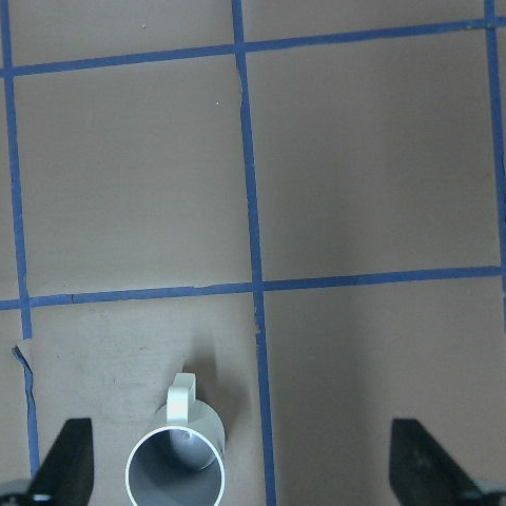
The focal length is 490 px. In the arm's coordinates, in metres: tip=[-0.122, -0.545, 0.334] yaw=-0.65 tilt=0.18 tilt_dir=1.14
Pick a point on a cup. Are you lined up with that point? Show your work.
Cup: pixel (176, 477)
Where the gripper would land: (228, 331)
Error right in the picture ≈ -0.053 m
Error up in the picture ≈ -0.137 m
Picture right, in the arm's axes = (cos(yaw), sin(yaw)) = (cos(-0.65), sin(-0.65)) = (0.796, -0.605)
Picture up, in the arm's axes = (-sin(yaw), cos(yaw)) = (0.605, 0.796)
Move = error right × picture right + error up × picture up = -0.053 × (0.796, -0.605) + (-0.137) × (0.605, 0.796) = (-0.125, -0.077) m
Goal = tip + move = (-0.122, -0.545) + (-0.125, -0.077) = (-0.247, -0.622) m
Distance to move = √((-0.125)² + (-0.077)²) = 0.147 m
Lined up (within 0.02 m)? 0.147 ≥ 0.02, so no
